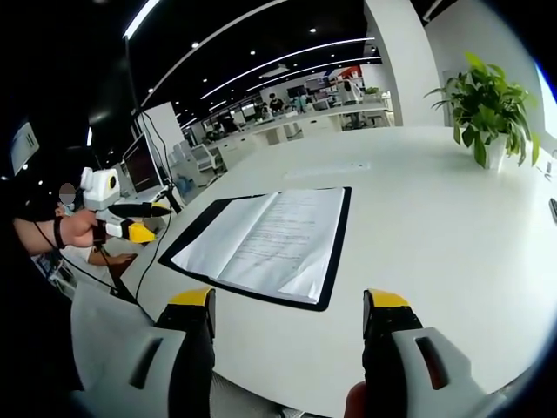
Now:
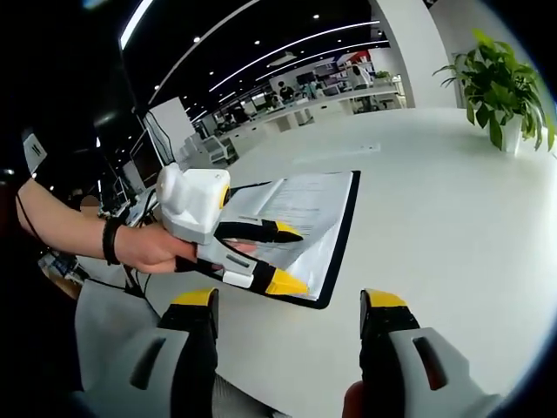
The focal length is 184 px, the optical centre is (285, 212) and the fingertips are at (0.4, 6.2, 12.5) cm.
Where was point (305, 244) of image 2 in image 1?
[302, 253]
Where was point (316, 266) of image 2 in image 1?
[313, 272]
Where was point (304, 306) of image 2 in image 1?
[303, 308]
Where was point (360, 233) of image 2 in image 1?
[353, 243]
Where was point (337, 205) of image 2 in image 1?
[331, 218]
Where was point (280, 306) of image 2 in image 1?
[279, 308]
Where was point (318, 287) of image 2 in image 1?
[317, 291]
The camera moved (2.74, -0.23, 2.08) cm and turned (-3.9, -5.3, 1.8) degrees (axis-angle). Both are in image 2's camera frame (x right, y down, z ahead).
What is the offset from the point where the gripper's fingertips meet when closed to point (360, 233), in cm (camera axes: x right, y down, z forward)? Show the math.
In image 1: (353, 243)
Lens distortion: small
Without the rotation = (353, 243) rotated by (3.9, 5.3, -1.8) degrees = (373, 229)
Shift in x = 373 - 360 = 13 px
Pixels from centre = 373 - 285 = 88 px
Depth = (focal length * move right - pixels from centre * move ahead) / shift = (184 * 2.74 - 88 * 2.08) / 13 = (504.16 - 183.04) / 13 = 321.12 / 13 = 24.7 cm
Right of the camera ≈ 10.8 cm
Down from the camera ≈ 3.0 cm
From the fingertips = (right, down, depth) - fingertips = (10.8, 3.0, 24.7) - (0.4, 6.2, 12.5) = (10.4, -3.2, 12.2) cm
If I closed now, would that point be between the fingertips? no
